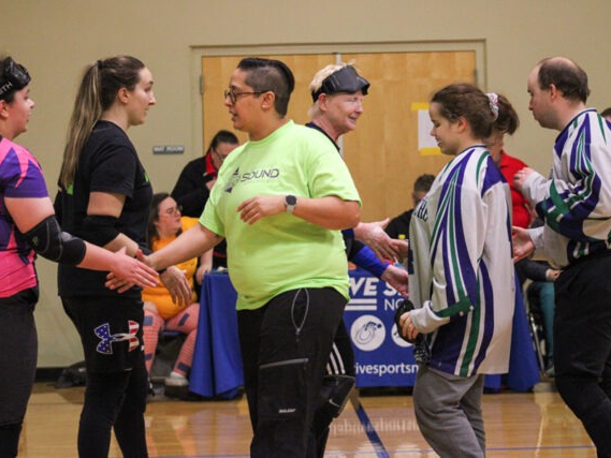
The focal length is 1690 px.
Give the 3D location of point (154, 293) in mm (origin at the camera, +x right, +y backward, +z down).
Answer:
(-1131, -12617, 481)

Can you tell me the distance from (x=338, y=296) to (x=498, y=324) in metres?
0.54

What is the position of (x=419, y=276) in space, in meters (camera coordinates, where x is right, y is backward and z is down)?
(0.40, -5.87, 0.16)

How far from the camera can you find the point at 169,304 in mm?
12589

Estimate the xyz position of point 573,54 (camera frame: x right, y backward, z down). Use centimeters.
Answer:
(224, -1410, -146)

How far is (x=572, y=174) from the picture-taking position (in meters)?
6.48

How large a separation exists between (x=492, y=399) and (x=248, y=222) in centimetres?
659

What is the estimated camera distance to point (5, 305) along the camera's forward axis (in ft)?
17.3

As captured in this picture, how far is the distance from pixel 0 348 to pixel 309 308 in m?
0.97

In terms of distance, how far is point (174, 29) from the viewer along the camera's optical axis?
46.2ft

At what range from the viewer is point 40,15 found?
14.1 metres

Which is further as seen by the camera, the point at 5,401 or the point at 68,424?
the point at 68,424

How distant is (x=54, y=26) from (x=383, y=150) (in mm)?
2949

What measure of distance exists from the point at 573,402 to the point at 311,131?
5.45ft

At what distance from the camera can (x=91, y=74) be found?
20.5 feet

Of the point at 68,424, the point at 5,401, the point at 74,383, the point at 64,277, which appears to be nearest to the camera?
the point at 5,401

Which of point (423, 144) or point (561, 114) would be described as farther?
point (423, 144)

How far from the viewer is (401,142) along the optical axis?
14.3 meters

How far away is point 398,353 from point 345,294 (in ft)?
20.2

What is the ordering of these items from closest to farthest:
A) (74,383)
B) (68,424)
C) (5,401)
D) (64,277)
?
(5,401)
(64,277)
(68,424)
(74,383)

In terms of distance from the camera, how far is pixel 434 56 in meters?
14.2

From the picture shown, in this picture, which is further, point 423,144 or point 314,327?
point 423,144

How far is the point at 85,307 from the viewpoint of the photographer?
6.08 m
